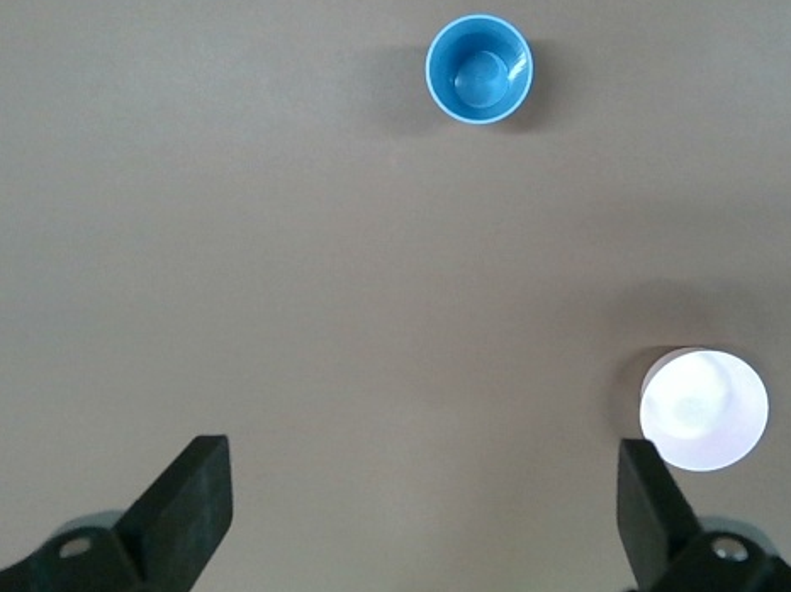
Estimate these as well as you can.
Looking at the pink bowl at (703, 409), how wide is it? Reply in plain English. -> It measures about 121 mm.
